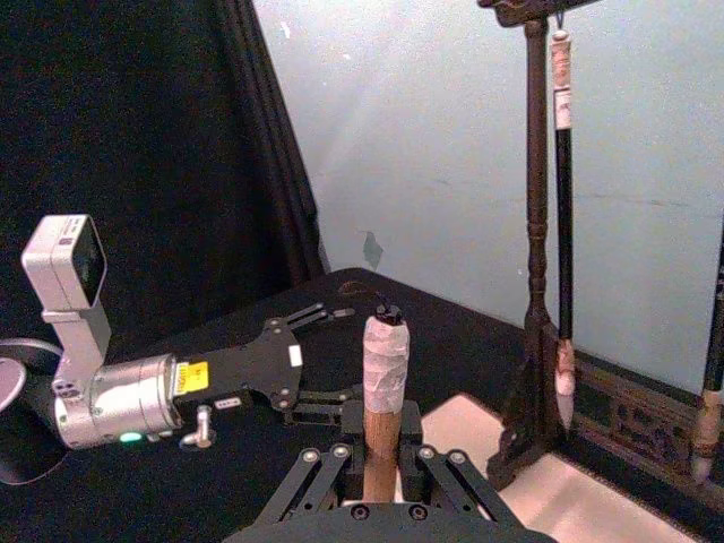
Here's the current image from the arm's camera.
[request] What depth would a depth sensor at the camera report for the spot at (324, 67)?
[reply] 726 millimetres.
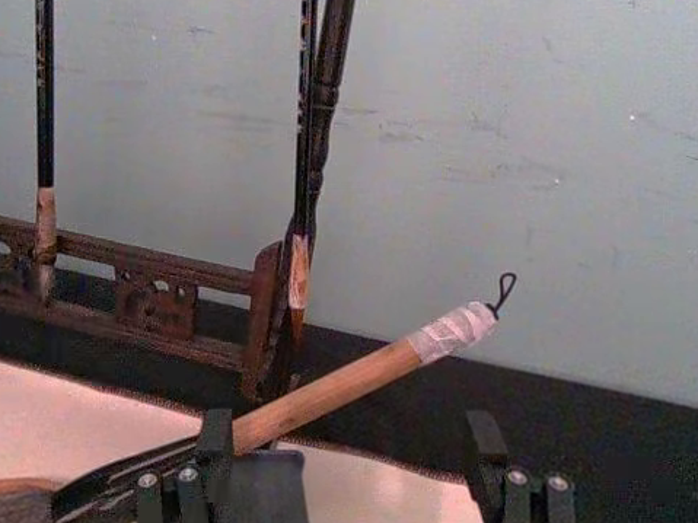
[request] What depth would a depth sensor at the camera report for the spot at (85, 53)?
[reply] 437 millimetres.
